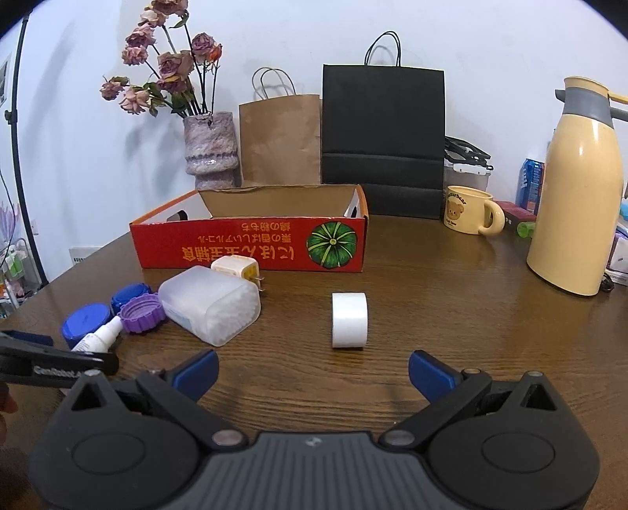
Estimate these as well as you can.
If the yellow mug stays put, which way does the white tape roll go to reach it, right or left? Right.
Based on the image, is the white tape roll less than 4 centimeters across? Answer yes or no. Yes.
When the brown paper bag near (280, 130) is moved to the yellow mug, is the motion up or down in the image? Down.
